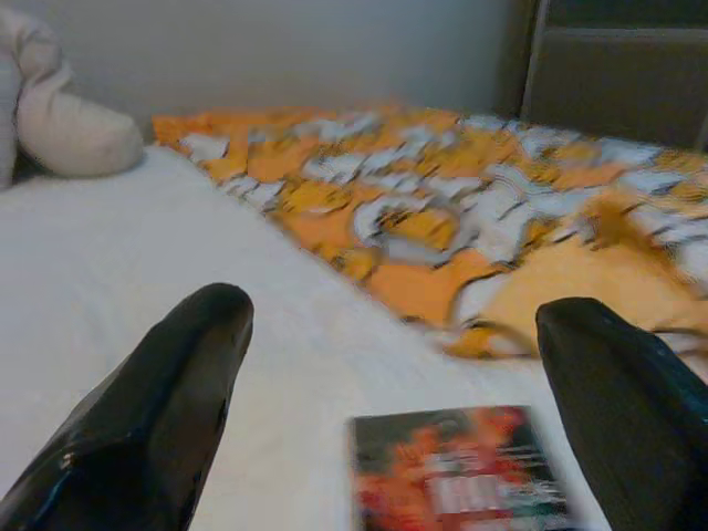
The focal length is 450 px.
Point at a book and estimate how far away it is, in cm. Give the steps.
Position in the image: (459, 477)
Edge pixels: (352, 467), (550, 467)
Apparent size = 550 - 352 = 198 px
True size ≈ 13.6 cm
Distance = focal length * true size / apparent size = 450 * 13.6 / 198 = 30.9 cm
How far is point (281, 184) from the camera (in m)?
0.776
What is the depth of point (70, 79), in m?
0.820
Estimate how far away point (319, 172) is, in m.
0.819
